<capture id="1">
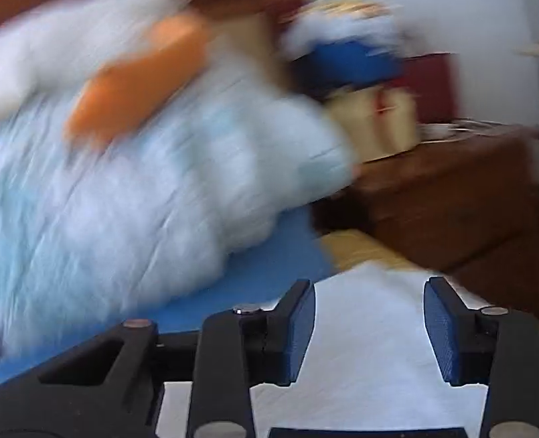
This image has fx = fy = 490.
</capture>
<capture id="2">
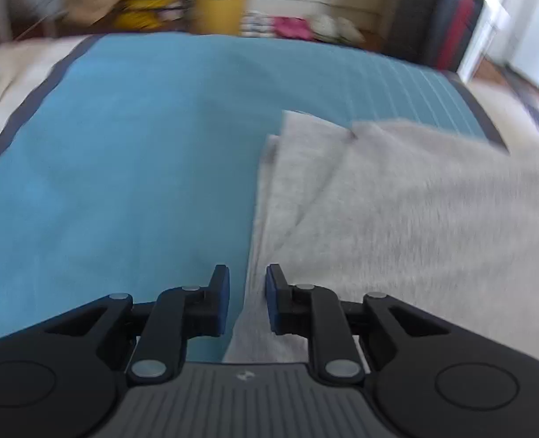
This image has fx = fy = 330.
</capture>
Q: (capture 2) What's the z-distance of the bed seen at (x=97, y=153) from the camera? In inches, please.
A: 9.0
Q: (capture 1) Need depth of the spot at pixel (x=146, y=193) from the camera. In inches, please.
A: 17.3
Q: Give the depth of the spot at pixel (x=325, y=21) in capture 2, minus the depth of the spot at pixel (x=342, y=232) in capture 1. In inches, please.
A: 17.8
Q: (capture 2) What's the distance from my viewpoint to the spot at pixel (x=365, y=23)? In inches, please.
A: 61.3
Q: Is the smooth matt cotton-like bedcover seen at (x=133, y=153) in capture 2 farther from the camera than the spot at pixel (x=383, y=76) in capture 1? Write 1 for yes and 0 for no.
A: 0
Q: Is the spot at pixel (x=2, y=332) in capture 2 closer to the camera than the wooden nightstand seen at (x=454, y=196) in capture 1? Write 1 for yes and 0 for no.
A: 1
